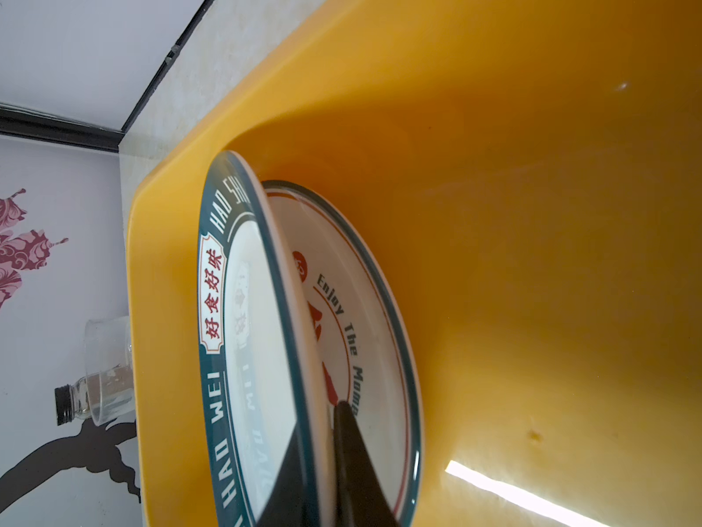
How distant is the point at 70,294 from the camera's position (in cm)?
48.3

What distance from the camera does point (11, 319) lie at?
1.408 feet

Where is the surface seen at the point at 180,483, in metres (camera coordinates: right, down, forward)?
(-0.132, 0.157, 0.222)

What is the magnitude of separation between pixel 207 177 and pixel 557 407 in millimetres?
175

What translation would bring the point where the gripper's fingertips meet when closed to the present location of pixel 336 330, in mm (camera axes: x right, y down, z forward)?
(1, -13, 64)

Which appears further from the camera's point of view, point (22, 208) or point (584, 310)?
point (22, 208)

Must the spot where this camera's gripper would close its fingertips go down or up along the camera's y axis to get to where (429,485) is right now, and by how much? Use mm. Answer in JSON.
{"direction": "down", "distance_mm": 45}

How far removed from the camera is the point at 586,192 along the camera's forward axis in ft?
0.310

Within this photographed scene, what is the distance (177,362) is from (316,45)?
237mm

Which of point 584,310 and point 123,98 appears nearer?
point 584,310

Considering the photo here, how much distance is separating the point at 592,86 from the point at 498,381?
0.307 ft

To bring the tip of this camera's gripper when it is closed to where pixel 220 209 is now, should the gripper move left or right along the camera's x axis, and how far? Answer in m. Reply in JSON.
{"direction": "left", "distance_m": 0.064}

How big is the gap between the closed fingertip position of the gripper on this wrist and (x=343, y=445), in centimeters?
2.2

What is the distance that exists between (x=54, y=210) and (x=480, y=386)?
67.8 cm

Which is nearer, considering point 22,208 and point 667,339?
point 667,339

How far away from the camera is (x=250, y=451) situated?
177mm

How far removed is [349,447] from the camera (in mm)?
75

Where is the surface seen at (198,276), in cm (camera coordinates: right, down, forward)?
(-11.1, 0.9, 20.5)

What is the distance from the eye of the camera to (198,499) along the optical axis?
0.224m

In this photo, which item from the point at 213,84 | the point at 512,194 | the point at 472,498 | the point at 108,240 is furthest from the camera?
the point at 108,240

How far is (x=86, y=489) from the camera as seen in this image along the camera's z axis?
49.8cm

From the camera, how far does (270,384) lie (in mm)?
163

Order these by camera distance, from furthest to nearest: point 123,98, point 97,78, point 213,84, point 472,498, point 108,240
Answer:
point 108,240
point 123,98
point 97,78
point 213,84
point 472,498

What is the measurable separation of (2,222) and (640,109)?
71.9 centimetres

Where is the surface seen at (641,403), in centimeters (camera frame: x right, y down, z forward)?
(8.2, 3.7, 9.3)

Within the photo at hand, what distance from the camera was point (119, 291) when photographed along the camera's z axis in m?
0.537

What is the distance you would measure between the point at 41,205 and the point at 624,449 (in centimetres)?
72.0
